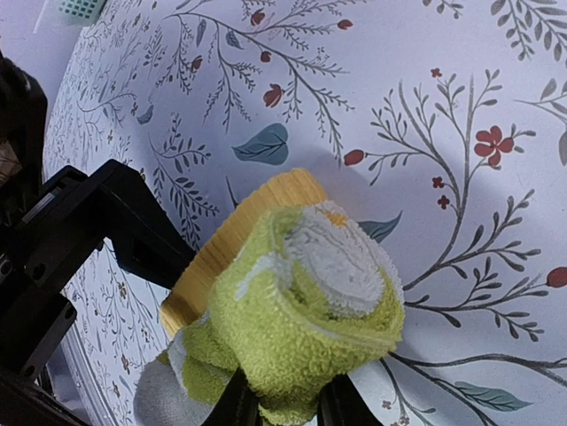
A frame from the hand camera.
range to the point at (152, 80) (millimetres): 210
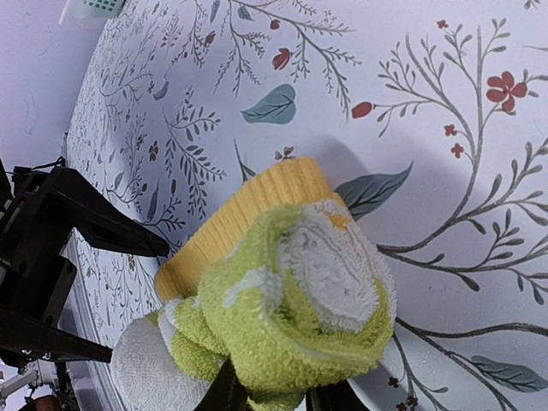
range to the point at (145, 73) (millimetres): 244
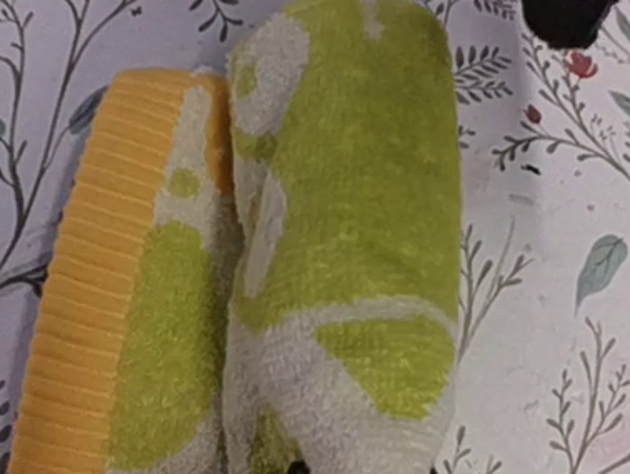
range to the point at (399, 301) (millimetres): 91
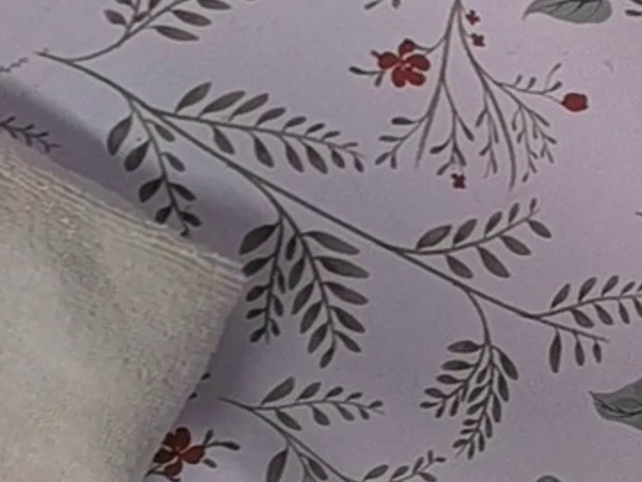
range to the point at (168, 432) (millimetres): 126
